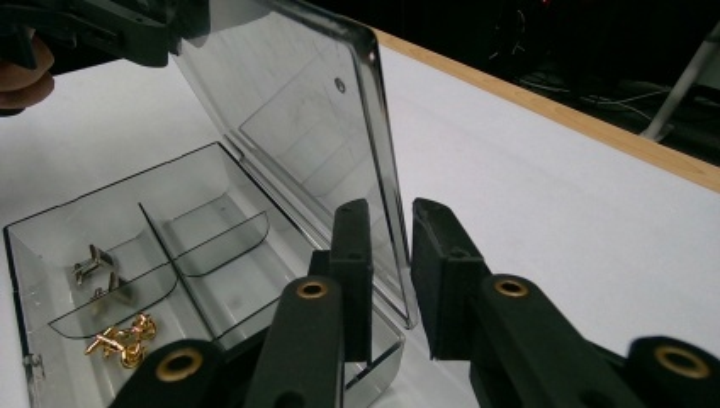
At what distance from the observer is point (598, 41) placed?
1.419 meters

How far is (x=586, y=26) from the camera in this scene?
1.450 meters

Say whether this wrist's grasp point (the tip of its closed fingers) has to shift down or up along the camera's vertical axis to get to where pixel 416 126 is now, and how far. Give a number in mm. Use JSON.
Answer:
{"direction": "up", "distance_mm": 80}

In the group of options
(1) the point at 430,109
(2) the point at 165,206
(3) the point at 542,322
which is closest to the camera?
(3) the point at 542,322

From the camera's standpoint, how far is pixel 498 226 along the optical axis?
25.0 cm

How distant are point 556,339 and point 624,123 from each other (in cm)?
180.3

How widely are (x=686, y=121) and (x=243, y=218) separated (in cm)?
185.4

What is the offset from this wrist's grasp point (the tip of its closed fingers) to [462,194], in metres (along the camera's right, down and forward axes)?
(0.068, -0.016, 0.160)

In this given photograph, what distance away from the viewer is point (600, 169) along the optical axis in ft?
0.955

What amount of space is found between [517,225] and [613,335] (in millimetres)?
84

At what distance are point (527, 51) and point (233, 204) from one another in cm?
182.2

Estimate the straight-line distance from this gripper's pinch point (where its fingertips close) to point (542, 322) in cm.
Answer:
5.7

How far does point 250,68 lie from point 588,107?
179.6cm

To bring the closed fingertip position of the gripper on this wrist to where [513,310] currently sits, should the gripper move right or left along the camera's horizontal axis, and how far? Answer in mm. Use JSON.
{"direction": "right", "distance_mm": 18}

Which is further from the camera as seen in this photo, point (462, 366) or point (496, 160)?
point (496, 160)

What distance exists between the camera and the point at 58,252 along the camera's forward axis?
0.216m

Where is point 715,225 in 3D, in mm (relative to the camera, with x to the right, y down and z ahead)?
(243, 14, 249)

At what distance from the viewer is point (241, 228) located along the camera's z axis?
22.0 cm

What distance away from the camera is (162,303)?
0.682 ft

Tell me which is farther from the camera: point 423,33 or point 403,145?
point 423,33

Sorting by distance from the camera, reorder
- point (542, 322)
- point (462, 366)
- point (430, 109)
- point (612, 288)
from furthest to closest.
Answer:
1. point (430, 109)
2. point (612, 288)
3. point (462, 366)
4. point (542, 322)

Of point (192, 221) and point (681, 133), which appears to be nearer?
point (192, 221)

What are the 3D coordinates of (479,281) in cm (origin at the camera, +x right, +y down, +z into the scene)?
(2.5, 1.6, 7.6)

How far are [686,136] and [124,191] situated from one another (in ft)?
5.982

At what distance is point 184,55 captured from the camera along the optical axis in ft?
0.708

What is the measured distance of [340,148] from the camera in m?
0.102

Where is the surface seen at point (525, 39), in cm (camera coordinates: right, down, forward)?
(75.9, -75.1, 166.4)
